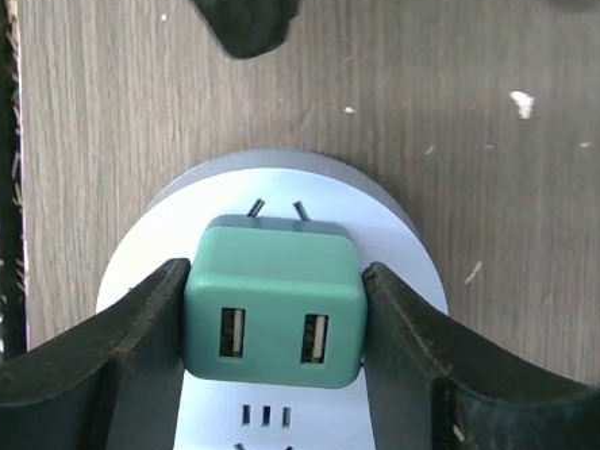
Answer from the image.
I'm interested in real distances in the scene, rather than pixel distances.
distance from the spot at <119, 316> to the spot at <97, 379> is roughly 2.6cm
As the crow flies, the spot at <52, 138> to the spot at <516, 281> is 18.6cm.
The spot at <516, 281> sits 22.2cm from the camera.
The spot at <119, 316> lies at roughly 10.2cm from the camera.
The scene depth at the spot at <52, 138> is 22.4cm.
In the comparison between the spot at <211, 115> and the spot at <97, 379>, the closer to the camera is the spot at <97, 379>.
